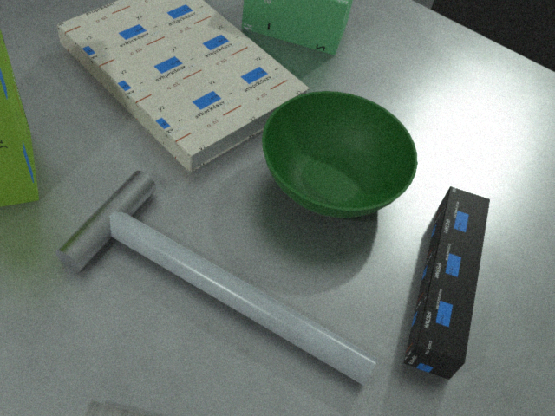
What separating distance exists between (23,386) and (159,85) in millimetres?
334

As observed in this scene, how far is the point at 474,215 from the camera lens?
0.597 m

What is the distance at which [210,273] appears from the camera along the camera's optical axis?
1.771 ft

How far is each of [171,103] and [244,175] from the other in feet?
0.360

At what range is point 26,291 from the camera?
536 mm

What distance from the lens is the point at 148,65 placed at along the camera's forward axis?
0.682 m

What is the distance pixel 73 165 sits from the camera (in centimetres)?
62.2

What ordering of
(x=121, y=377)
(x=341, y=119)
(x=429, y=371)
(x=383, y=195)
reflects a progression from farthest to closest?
(x=341, y=119), (x=383, y=195), (x=429, y=371), (x=121, y=377)

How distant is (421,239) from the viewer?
621 mm

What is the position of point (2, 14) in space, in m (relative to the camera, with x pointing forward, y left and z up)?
(0.741, 0.329, 0.232)

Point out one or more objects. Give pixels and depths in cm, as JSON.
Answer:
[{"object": "book", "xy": [181, 73], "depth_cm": 68.1}, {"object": "box", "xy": [448, 285], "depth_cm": 54.6}]

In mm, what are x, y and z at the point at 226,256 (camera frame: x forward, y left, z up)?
(581, 48, -46)

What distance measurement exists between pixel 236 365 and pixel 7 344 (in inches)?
7.40

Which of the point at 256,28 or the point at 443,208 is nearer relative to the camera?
the point at 443,208

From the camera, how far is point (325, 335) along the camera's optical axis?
1.700ft

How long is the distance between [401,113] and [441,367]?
0.317 metres

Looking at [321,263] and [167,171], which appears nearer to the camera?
[321,263]

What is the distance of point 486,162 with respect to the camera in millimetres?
695
